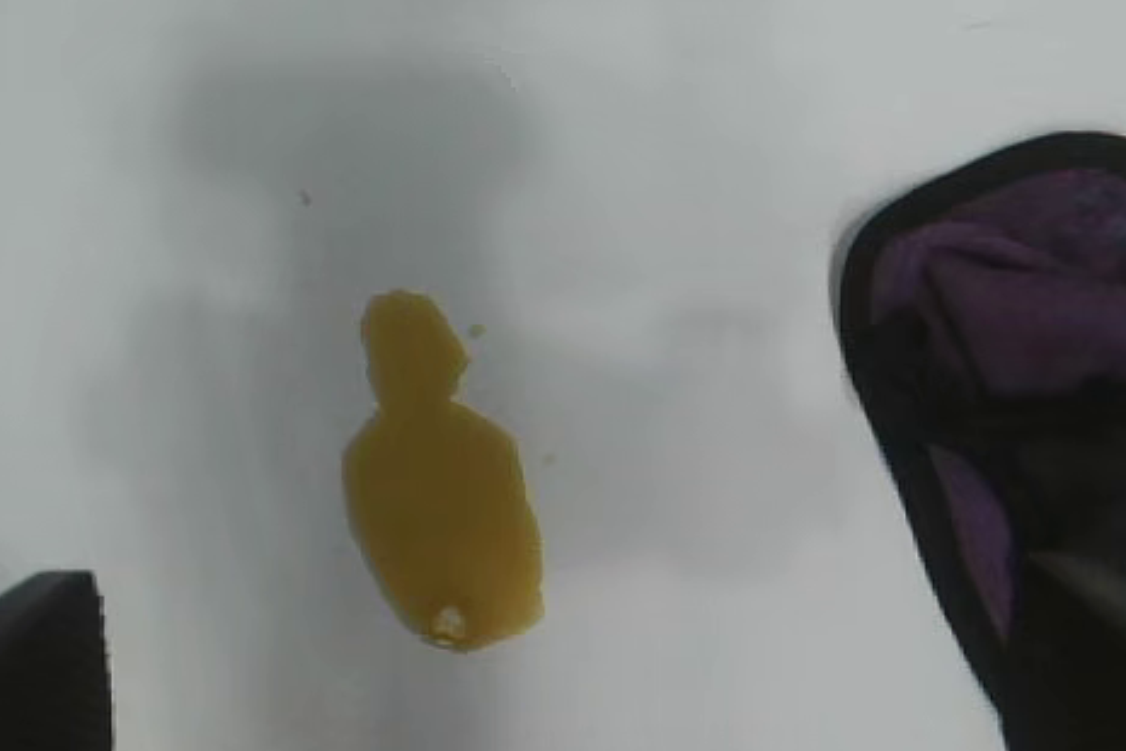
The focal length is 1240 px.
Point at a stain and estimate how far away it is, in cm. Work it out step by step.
Pixel: (439, 509)
Opposite edges: (380, 294), (478, 647)
Apparent span = √((478 - 380)² + (647 - 294)²) = 366 px
Actual span ≈ 8.8 cm
Depth = focal length · actual span / apparent span = 1240 · 8.8 / 366 = 29.8 cm
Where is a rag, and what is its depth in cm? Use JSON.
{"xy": [1081, 413], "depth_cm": 24.4}
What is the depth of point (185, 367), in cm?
32.2
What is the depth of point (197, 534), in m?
0.314
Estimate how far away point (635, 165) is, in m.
0.291
